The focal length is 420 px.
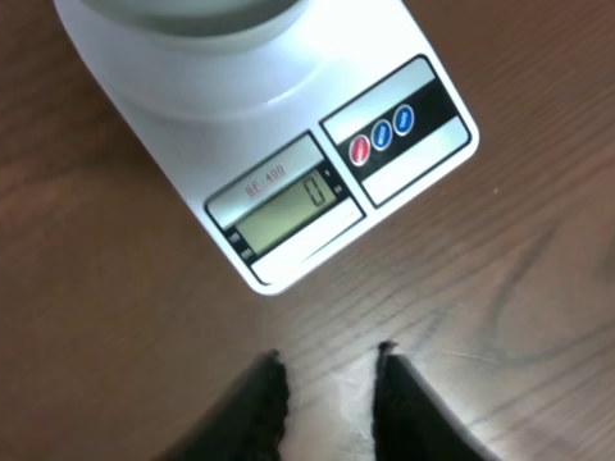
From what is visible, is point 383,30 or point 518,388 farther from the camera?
point 518,388

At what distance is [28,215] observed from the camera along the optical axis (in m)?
0.23

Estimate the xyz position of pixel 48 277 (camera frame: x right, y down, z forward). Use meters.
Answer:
(-0.142, 0.026, 0.236)

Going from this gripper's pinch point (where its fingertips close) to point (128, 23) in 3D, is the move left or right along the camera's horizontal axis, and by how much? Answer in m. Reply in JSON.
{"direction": "left", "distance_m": 0.068}

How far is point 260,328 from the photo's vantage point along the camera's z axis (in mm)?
240

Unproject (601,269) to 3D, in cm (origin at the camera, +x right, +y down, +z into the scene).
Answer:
(18.1, 2.4, 24.4)

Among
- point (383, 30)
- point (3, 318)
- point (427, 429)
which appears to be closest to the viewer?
point (427, 429)

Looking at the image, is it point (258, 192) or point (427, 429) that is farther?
point (258, 192)

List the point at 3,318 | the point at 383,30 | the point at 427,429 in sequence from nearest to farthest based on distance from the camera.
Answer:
the point at 427,429, the point at 383,30, the point at 3,318

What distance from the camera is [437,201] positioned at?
9.43 inches

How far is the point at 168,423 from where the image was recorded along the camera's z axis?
0.788 ft

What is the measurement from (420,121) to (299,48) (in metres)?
0.07

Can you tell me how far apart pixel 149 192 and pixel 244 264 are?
68 mm

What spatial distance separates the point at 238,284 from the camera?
0.24m

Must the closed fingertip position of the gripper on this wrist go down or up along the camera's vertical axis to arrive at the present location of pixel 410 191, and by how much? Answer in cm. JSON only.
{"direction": "up", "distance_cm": 5.5}

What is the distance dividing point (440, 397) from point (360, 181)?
0.454 ft

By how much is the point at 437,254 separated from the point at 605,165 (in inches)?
4.65

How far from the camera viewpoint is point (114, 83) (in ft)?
0.64

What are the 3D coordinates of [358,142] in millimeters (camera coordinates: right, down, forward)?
(27, -46, 219)

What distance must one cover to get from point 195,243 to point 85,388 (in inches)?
4.00

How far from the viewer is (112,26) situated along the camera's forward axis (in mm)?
190

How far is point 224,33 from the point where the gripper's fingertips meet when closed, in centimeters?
12.5

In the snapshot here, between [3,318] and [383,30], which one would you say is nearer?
[383,30]

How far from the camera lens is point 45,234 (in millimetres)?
235

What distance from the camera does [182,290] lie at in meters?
0.24

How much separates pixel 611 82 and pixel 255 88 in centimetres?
21.4

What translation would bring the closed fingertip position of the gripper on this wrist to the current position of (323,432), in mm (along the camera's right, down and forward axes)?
(5, 85, 148)
